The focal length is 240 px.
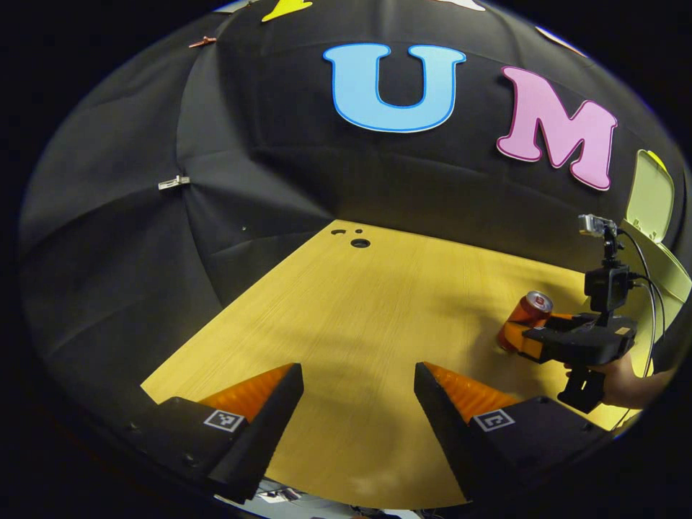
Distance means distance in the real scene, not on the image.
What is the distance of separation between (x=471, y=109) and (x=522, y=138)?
0.141 m

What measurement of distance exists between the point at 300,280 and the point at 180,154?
525mm

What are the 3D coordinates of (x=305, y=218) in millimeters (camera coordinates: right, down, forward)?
(-129, -146, 711)

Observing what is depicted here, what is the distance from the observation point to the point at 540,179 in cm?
38.5

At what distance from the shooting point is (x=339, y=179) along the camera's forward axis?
2.007 ft

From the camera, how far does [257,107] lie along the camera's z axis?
489 mm

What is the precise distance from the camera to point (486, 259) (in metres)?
0.574

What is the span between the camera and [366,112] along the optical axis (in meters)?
0.448

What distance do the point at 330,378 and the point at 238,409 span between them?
0.226 metres

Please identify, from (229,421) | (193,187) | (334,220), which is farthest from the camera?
(334,220)

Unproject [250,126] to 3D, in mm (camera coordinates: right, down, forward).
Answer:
(-285, -444, 532)

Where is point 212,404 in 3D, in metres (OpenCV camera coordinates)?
(-0.071, 0.084, 0.082)

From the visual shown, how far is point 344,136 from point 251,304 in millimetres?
497

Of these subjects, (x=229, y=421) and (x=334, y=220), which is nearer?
(x=229, y=421)

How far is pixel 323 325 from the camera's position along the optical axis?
0.374 metres

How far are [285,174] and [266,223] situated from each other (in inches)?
7.30

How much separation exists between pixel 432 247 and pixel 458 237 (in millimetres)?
84

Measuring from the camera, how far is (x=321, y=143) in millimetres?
543

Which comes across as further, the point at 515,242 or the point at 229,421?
the point at 515,242

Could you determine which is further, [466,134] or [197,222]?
[197,222]

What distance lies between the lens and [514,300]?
420 mm

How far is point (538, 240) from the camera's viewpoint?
1.613 feet

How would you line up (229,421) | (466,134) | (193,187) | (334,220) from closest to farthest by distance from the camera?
(229,421) < (466,134) < (193,187) < (334,220)
